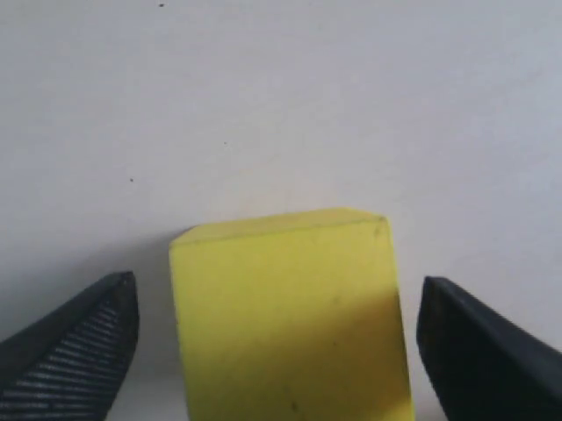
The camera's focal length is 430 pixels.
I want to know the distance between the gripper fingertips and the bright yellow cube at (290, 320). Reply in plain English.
Straight-line range from the fingertips to the bright yellow cube at (290, 320): 0.9 cm.
